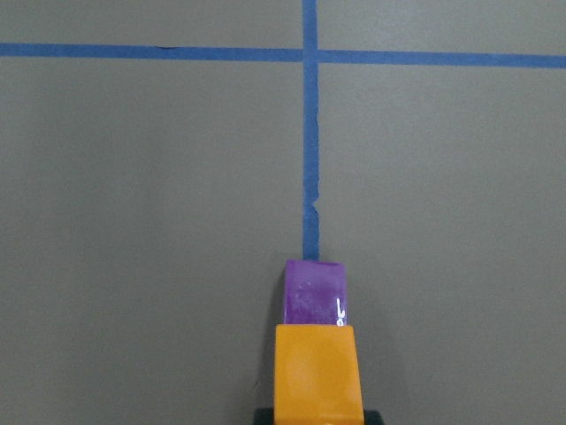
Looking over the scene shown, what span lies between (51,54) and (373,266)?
0.249 metres

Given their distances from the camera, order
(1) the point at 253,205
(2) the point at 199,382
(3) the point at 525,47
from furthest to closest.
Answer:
(3) the point at 525,47
(1) the point at 253,205
(2) the point at 199,382

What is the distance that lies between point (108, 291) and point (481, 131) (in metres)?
0.249

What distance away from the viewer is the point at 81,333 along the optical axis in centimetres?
22.4

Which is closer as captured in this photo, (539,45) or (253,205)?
(253,205)

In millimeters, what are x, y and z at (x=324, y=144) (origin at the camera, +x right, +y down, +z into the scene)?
(25, -42, 258)

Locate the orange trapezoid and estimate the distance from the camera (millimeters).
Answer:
(317, 371), 160 millimeters

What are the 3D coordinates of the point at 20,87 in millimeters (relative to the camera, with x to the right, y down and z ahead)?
(-170, -80, 263)

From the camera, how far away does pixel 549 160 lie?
0.852 ft

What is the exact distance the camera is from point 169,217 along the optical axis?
0.243 metres

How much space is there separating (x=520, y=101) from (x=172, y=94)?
229mm

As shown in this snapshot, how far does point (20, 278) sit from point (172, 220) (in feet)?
0.293

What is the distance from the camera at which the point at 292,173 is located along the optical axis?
0.829 ft

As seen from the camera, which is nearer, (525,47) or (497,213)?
(497,213)

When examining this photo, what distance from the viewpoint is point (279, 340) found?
0.167 m

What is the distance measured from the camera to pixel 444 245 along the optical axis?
243 mm

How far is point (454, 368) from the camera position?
8.86 inches

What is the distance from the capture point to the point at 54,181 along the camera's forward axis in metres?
0.247
